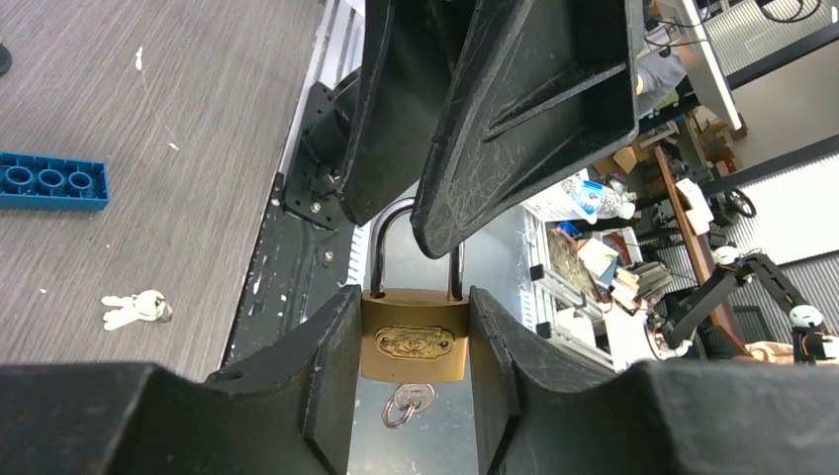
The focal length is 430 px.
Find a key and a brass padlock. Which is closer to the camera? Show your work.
Key: pixel (412, 398), depth ≈ 16.0 cm
Brass padlock: pixel (415, 321), depth ≈ 13.0 cm
Compare the depths: 13.0 < 16.0
Closer: brass padlock
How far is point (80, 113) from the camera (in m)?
0.337
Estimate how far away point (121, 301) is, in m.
0.311
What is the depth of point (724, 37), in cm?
415.2
